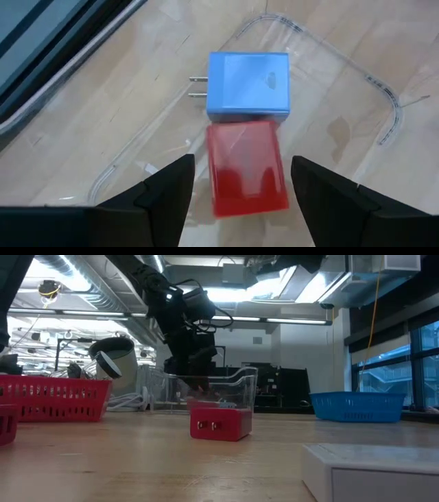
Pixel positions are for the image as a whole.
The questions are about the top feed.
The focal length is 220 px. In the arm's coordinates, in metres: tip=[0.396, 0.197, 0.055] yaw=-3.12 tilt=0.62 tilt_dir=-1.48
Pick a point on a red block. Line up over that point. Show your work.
Red block: at (247, 168)
Going straight down, the gripper lands at: (240, 169)
Gap right in the picture ≈ 0.004 m
Gap up in the picture ≈ 0.000 m
Picture right, in the arm's axes = (cos(yaw), sin(yaw)) = (cos(-3.12), sin(-3.12)) = (-1.000, -0.022)
Picture up, in the arm's axes = (-sin(yaw), cos(yaw)) = (0.022, -1.000)
Move = gap right × picture right + gap up × picture up = 0.004 × (-1.000, -0.022) + 0.000 × (0.022, -1.000) = (-0.004, 0.000) m
Goal = tip + move = (0.396, 0.197) + (-0.004, 0.000) = (0.392, 0.197) m
Length of the move = √((-0.004)² + 0.000²) = 0.004 m
Lined up to begin with (within 0.02 m)? 0.004 < 0.02, so yes
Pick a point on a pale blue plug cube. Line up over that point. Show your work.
Pale blue plug cube: at (248, 82)
Going straight down, the gripper lands at: (240, 169)
Gap right in the picture ≈ 0.006 m
Gap up in the picture ≈ 0.058 m
Picture right, in the arm's axes = (cos(yaw), sin(yaw)) = (cos(-3.12), sin(-3.12)) = (-1.000, -0.022)
Picture up, in the arm's axes = (-sin(yaw), cos(yaw)) = (0.022, -1.000)
Move = gap right × picture right + gap up × picture up = 0.006 × (-1.000, -0.022) + 0.058 × (0.022, -1.000) = (-0.005, -0.058) m
Goal = tip + move = (0.396, 0.197) + (-0.005, -0.058) = (0.391, 0.139) m
Length of the move = √((-0.005)² + (-0.058)²) = 0.058 m
Lined up to begin with (within 0.02 m)? 0.058 ≥ 0.02, so no
